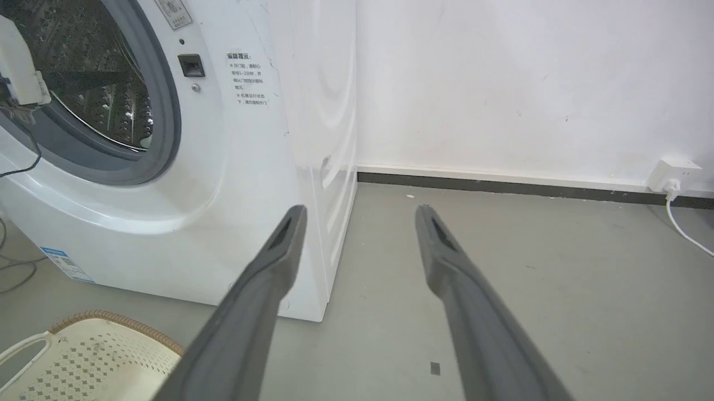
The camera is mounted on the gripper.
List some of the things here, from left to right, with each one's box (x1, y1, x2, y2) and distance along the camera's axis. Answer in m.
1. white washing machine: [0, 0, 356, 321]; 0.332 m
2. white laundry basket: [0, 311, 183, 401]; 0.440 m

